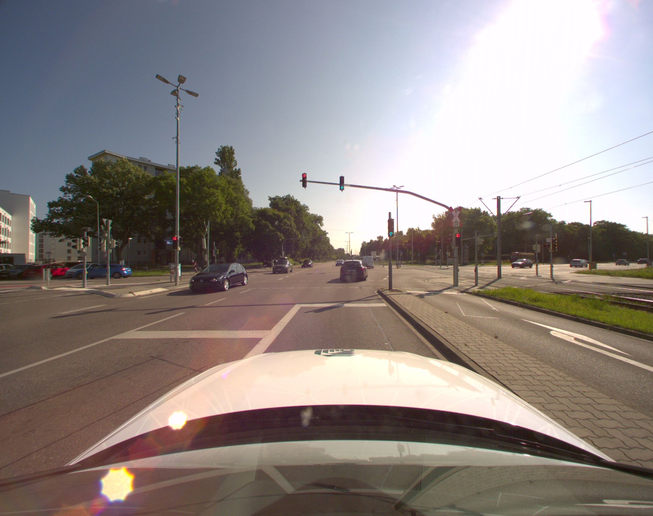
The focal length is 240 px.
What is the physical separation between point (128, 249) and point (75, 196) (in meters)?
16.5

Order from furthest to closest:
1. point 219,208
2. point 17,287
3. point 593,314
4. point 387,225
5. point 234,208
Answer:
point 234,208, point 219,208, point 17,287, point 387,225, point 593,314

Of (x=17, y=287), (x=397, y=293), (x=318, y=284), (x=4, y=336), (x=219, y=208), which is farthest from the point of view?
(x=219, y=208)

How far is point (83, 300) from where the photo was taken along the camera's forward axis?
1029 cm

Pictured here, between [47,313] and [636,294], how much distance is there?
2397 centimetres

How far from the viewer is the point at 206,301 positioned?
905 cm

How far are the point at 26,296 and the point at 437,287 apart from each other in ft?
68.4

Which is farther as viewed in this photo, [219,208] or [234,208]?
[234,208]

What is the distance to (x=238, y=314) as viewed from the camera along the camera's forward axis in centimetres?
681

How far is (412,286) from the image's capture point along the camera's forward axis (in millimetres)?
14033

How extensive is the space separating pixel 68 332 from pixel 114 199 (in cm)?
4125

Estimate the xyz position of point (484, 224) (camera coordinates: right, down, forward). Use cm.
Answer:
(4837, -1008, 7720)

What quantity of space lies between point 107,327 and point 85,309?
3.76 meters

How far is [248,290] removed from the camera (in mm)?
12168

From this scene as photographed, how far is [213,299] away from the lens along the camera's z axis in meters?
9.55

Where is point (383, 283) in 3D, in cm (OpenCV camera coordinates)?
(330, 164, 1528)

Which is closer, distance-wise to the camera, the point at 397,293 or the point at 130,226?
the point at 397,293

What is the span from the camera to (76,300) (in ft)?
33.4

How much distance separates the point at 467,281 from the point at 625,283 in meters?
9.98

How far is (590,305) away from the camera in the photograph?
743 cm

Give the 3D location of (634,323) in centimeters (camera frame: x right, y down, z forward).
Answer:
(676, 147, 545)

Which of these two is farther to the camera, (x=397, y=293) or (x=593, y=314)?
(x=397, y=293)

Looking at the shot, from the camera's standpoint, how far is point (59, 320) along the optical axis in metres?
6.69
